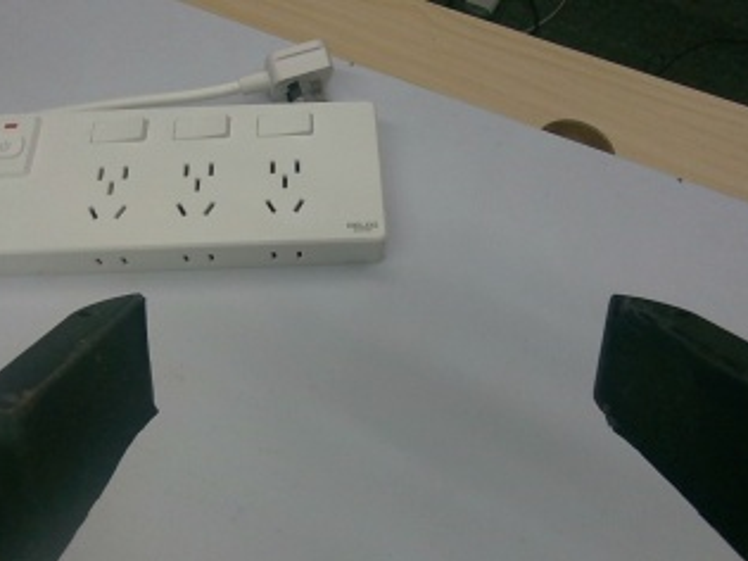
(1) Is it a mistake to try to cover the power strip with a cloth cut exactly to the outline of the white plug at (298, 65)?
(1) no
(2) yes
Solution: 2
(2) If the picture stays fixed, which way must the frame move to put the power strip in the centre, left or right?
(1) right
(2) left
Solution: 2
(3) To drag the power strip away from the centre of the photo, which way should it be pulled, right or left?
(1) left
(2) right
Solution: 1
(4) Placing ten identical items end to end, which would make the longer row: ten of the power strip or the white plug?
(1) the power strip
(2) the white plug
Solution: 1
